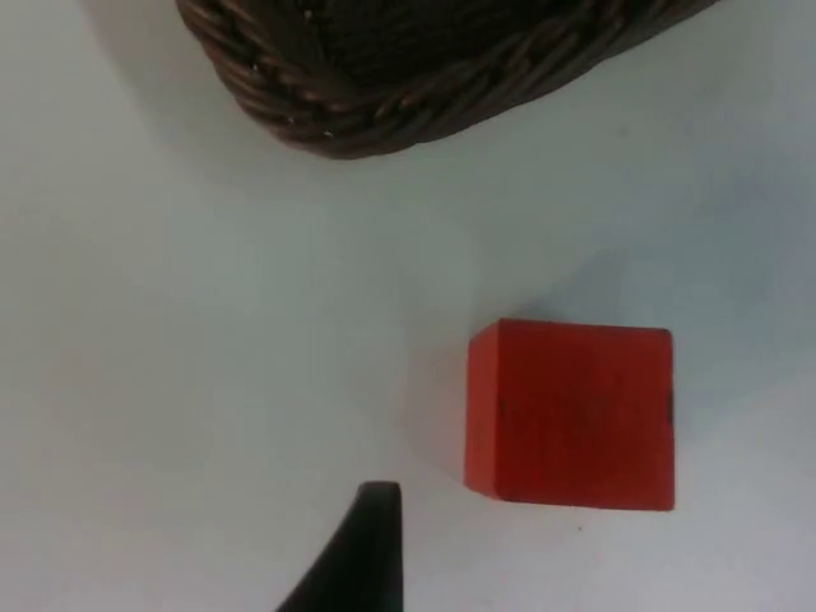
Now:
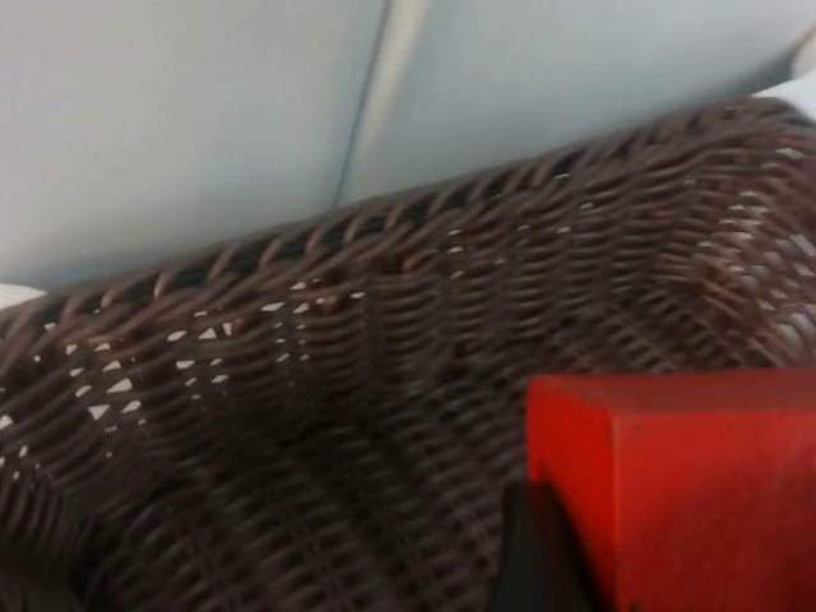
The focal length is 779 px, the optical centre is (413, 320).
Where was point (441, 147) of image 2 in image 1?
out of view
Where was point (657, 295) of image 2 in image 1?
out of view
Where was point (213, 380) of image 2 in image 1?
out of view
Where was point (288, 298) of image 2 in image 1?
out of view
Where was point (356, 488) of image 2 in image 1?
out of view
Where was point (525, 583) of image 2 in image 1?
on the gripper
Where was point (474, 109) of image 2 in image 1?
out of view
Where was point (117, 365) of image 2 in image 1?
out of view
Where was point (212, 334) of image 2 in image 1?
out of view
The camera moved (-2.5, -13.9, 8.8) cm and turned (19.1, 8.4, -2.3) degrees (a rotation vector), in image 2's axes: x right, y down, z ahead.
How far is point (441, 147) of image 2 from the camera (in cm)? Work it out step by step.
Same point in image 1: out of view, so can't triangulate
Depth ≈ 29.5 cm
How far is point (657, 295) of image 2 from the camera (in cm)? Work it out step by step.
Same point in image 1: out of view, so can't triangulate
Depth ≈ 28.2 cm
